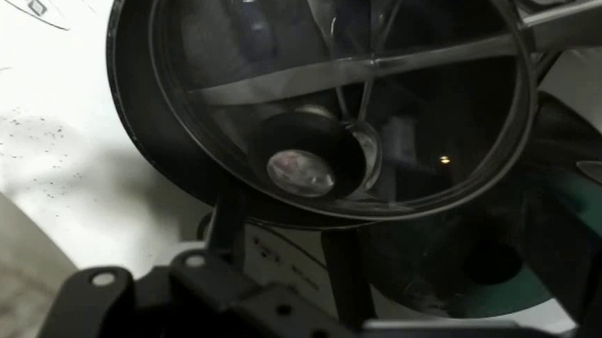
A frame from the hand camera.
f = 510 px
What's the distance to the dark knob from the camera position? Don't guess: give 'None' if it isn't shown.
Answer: ~0.218 meters.
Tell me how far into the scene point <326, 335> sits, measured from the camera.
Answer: ~0.086 meters.
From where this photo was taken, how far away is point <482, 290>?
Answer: ~0.507 meters.
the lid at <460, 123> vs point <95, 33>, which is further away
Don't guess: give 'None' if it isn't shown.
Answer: Point <95, 33>.
